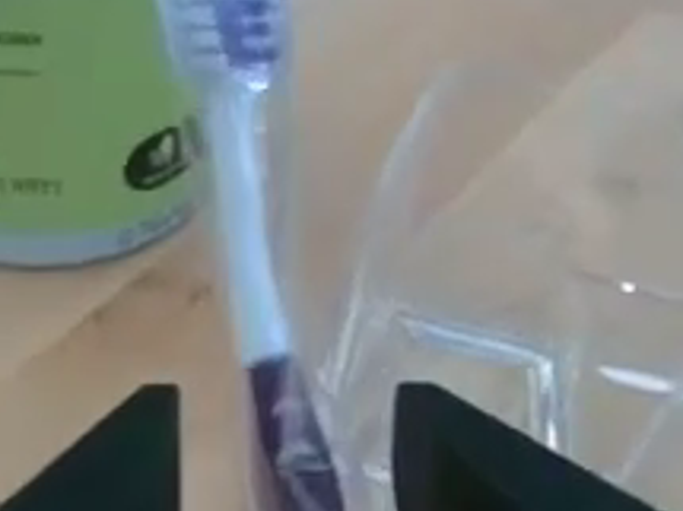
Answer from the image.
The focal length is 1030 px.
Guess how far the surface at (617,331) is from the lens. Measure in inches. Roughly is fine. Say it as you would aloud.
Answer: Twelve inches.
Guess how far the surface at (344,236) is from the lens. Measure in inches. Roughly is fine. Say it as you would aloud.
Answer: Twelve inches.
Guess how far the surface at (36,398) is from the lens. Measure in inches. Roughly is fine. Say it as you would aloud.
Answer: Ten inches.
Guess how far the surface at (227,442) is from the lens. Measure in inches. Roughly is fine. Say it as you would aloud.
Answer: Ten inches.
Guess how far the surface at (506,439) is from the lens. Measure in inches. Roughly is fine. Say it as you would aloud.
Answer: Four inches.
